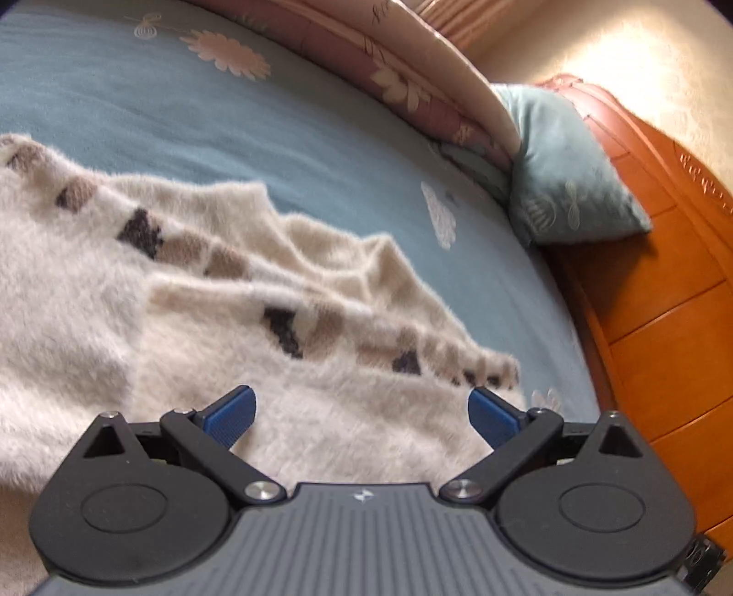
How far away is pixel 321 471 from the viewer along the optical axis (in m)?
0.151

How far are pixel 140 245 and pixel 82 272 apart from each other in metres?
0.038

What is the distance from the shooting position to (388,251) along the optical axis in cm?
28.4

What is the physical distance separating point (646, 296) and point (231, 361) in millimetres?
874

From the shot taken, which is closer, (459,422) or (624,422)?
(624,422)

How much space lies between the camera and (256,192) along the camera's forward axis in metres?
0.223

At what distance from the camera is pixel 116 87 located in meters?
0.202

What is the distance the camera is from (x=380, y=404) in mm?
199

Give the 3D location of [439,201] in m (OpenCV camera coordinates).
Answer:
(0.121, -0.172, 0.513)

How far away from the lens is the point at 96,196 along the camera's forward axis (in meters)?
0.144

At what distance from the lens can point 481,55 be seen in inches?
65.53

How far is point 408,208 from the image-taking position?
0.421 metres

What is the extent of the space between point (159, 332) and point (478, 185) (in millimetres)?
813

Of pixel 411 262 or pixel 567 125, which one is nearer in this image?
pixel 411 262

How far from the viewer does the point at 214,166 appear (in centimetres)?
24.3

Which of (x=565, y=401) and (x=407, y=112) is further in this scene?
(x=407, y=112)

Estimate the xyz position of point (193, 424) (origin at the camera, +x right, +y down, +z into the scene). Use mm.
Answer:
(-47, 32, 83)

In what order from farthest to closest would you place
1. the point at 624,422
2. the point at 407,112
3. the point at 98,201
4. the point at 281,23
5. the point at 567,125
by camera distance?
the point at 567,125
the point at 407,112
the point at 281,23
the point at 98,201
the point at 624,422

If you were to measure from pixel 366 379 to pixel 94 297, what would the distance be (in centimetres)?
15.7

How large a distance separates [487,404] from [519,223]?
75.8cm

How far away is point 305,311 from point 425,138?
67.3 cm

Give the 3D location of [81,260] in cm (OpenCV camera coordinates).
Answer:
(-14.3, -2.5, 12.8)

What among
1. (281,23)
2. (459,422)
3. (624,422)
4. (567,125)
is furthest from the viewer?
(567,125)
